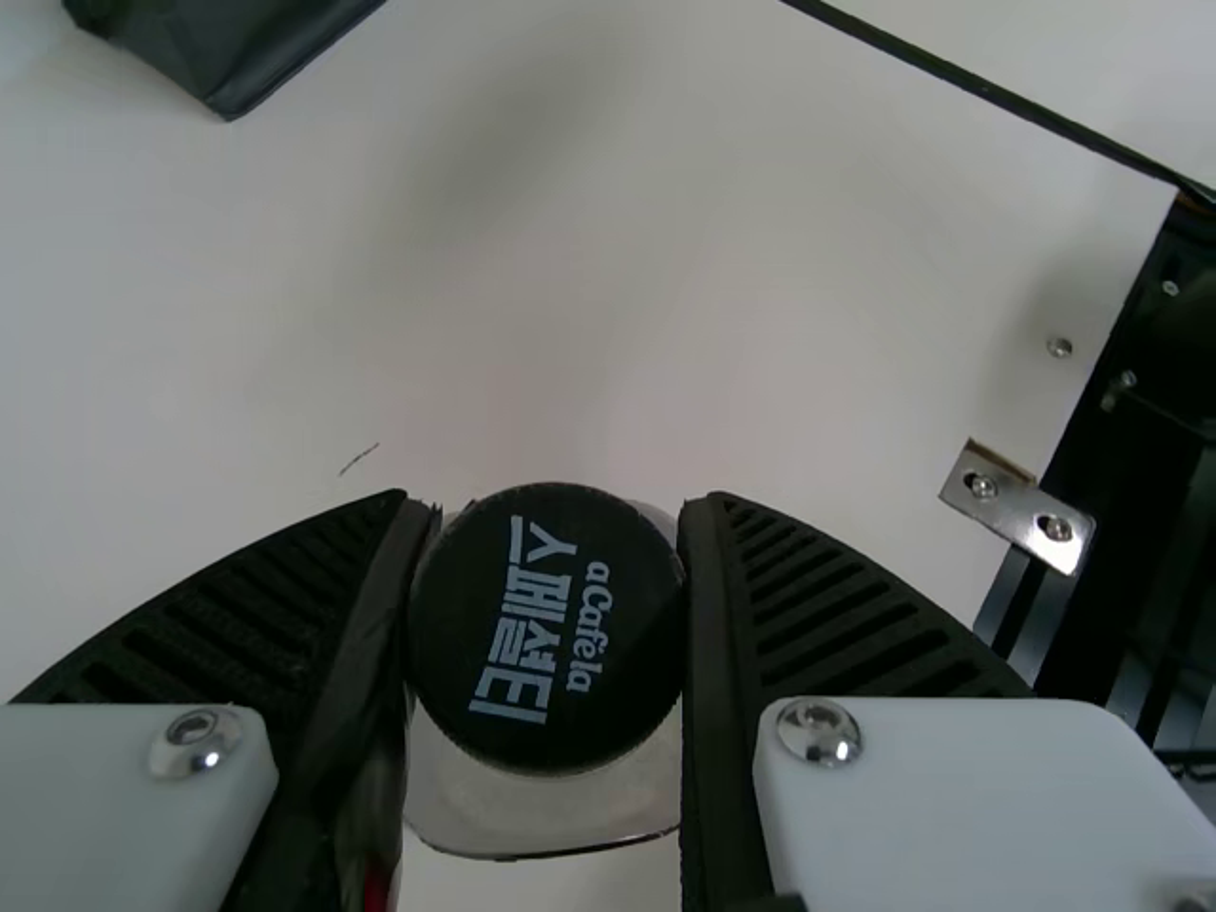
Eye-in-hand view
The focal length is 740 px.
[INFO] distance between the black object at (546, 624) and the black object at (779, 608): 31 mm
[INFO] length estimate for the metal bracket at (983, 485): 70 mm
